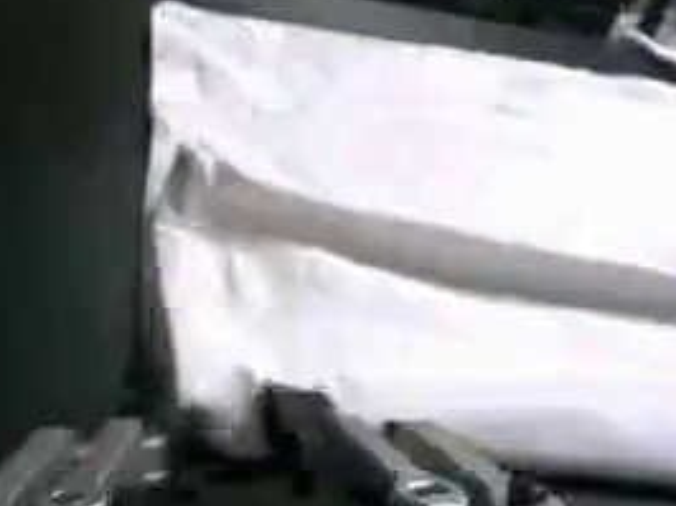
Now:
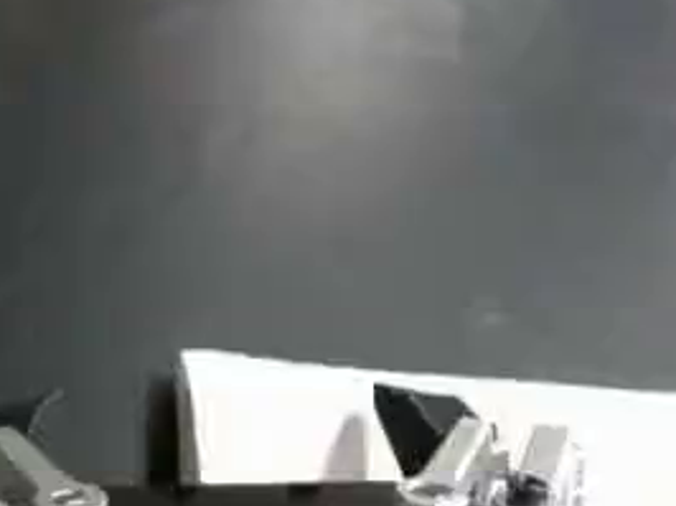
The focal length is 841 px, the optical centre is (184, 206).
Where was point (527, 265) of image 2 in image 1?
hidden
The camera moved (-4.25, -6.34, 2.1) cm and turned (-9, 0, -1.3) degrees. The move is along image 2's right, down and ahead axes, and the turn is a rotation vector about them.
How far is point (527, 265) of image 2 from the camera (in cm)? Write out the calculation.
In image 1: hidden, so can't triangulate
Depth by eye ≈ 31.8 cm
